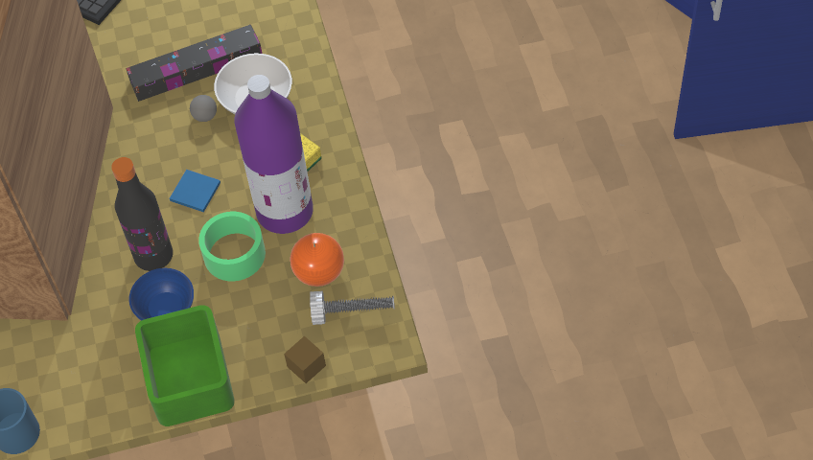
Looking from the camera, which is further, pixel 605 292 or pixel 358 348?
pixel 605 292

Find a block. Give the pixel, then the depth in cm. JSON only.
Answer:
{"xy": [305, 359], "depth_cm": 217.6}

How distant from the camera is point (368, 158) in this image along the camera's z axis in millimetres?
3210

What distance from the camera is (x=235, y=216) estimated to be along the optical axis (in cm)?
230.3

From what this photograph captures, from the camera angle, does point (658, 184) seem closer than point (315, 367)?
No

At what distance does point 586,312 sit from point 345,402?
1.629 ft

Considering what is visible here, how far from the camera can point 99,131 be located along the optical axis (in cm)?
240.6

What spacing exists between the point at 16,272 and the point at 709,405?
1.34 m

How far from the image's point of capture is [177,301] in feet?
7.48

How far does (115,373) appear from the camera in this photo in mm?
2223

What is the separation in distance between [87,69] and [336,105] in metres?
0.39

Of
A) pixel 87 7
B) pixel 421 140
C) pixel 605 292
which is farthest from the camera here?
pixel 421 140

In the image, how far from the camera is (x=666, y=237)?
3072 mm

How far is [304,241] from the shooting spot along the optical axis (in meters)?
2.25

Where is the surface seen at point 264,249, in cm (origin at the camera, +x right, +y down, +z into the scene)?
(-21.2, 2.9, 230.9)

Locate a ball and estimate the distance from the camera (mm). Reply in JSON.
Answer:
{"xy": [202, 108], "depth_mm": 2427}

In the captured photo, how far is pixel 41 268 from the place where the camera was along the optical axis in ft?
7.06

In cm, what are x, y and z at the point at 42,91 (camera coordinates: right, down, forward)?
(-49.8, -19.0, 211.8)

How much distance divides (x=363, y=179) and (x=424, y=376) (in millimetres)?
658
